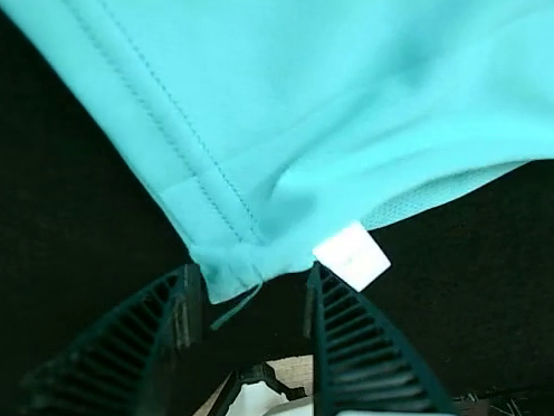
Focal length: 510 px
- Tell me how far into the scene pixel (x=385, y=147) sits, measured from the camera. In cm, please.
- Roughly 14.6 cm from the viewpoint.
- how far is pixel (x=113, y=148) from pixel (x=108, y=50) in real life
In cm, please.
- Close to 3.5 cm.
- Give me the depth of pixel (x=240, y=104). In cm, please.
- The camera is 13.9 cm from pixel (x=240, y=104).
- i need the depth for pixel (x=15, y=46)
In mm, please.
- About 134 mm from the camera.
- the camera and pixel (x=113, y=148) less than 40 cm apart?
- Yes.
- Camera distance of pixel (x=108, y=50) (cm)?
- That's 12.6 cm.
